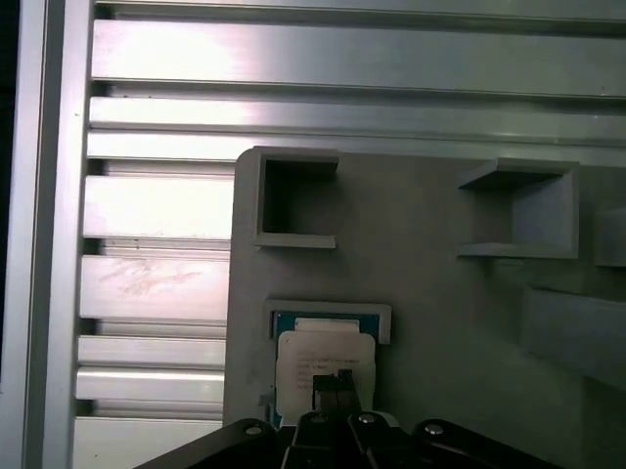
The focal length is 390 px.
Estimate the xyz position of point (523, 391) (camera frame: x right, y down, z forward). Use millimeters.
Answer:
(102, 74, 185)

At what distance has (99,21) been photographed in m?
0.20

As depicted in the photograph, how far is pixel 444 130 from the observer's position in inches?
7.72

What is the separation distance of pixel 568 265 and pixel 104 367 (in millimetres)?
234

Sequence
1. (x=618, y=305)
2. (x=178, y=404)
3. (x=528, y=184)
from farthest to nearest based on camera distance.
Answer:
(x=178, y=404) → (x=528, y=184) → (x=618, y=305)

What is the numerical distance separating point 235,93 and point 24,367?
0.565ft

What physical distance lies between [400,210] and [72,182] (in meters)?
0.16

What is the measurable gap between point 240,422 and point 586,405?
0.17 meters

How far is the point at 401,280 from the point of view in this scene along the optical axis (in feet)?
0.61

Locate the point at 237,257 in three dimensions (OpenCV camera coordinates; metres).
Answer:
(-0.035, 0.009, 0.186)

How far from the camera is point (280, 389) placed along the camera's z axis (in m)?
0.17

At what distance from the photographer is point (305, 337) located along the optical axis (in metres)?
0.17

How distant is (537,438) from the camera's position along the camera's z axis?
0.605 ft

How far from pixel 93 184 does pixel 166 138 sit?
43mm

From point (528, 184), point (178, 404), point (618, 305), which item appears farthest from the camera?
point (178, 404)

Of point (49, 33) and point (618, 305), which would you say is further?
point (49, 33)

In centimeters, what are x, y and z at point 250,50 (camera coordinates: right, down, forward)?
(-3.0, -9.5, 19.6)

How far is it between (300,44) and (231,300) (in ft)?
0.43

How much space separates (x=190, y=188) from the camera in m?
0.19

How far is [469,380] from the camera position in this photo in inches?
7.28

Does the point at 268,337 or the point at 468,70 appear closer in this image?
the point at 268,337

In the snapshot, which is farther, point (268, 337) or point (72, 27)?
point (72, 27)

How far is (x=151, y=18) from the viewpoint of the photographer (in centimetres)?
19.8
